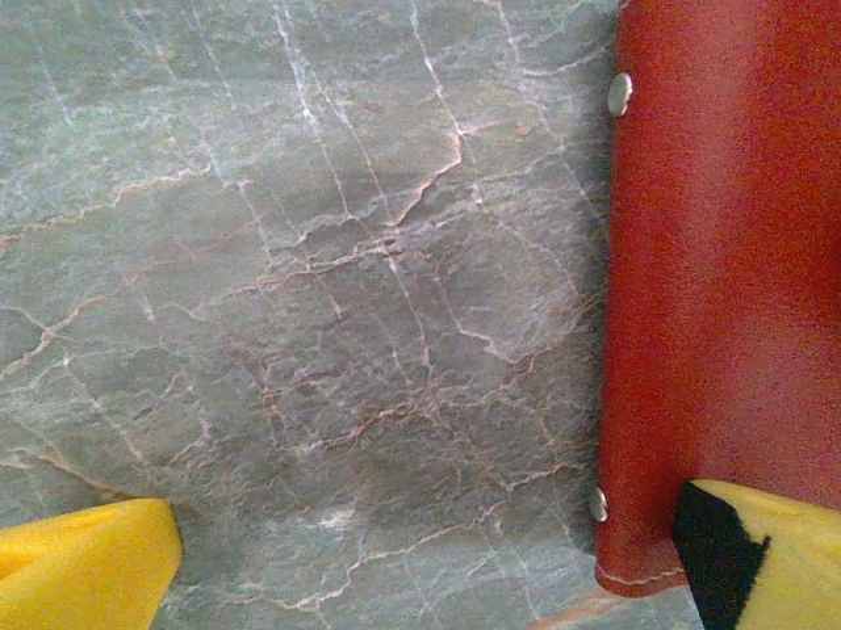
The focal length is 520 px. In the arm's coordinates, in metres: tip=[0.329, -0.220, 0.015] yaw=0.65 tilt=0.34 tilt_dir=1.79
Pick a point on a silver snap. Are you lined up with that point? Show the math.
Silver snap: pixel (620, 91)
Spot straight below the gripper: (417, 495)
Gap right in the image ~ 0.032 m
Gap up in the image ~ 0.070 m
Image right, in the arm's axes = (cos(yaw), sin(yaw)) = (cos(0.65), sin(0.65)) = (0.796, 0.605)
Image up, in the arm's axes = (-sin(yaw), cos(yaw)) = (-0.605, 0.796)
Move = gap right * image right + gap up * image up = 0.032 * (0.796, 0.605) + 0.070 * (-0.605, 0.796) = (-0.017, 0.075) m
New position = tip + move = (0.329, -0.220) + (-0.017, 0.075) = (0.312, -0.145) m
Distance to move = sqrt((-0.017)**2 + 0.075**2) = 0.077 m
Lined up (within 0.02 m)? 0.077 >= 0.02, so no
